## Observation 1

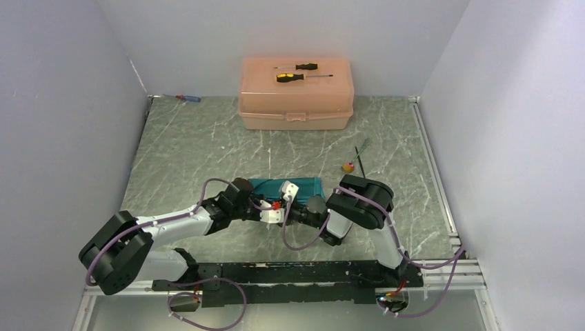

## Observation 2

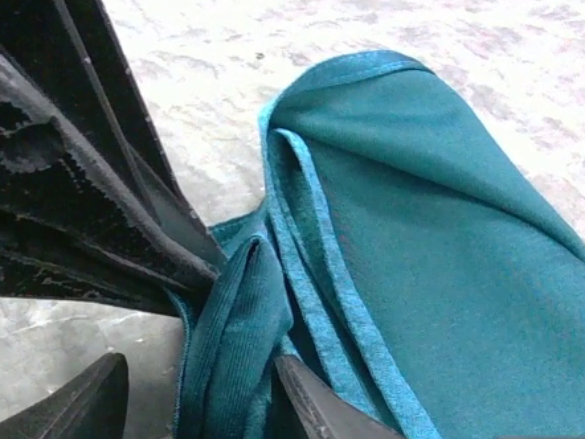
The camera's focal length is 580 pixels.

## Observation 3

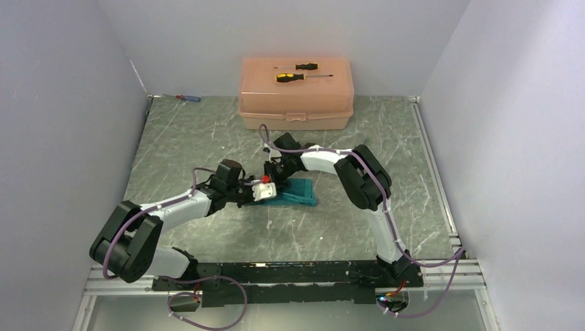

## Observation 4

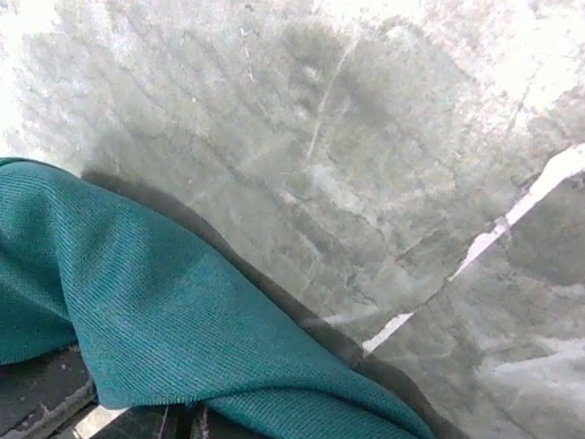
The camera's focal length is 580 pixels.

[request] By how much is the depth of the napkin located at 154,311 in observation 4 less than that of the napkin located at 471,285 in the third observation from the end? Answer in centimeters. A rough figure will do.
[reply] 5 centimetres
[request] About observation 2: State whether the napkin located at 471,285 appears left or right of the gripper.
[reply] right
